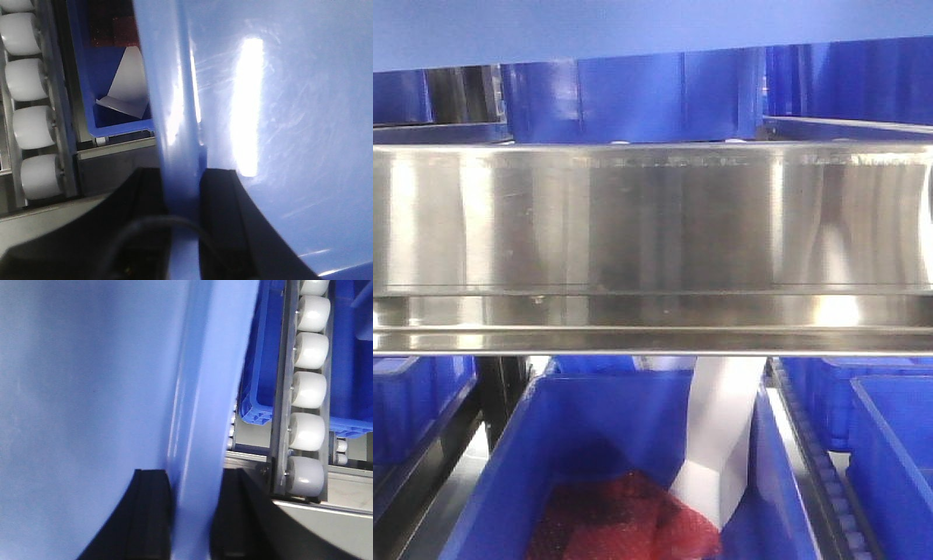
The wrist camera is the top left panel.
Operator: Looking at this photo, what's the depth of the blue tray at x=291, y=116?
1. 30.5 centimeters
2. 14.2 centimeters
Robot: 2
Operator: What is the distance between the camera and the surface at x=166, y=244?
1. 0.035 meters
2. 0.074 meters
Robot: 2
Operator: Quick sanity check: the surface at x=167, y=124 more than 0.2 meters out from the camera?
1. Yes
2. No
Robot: 2
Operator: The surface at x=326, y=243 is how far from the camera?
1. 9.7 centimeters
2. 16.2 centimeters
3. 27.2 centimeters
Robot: 2
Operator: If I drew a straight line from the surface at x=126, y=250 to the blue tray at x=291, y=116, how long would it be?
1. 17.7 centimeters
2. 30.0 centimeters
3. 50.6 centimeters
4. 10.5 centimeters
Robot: 4
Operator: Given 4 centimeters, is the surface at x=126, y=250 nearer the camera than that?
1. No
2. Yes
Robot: 1
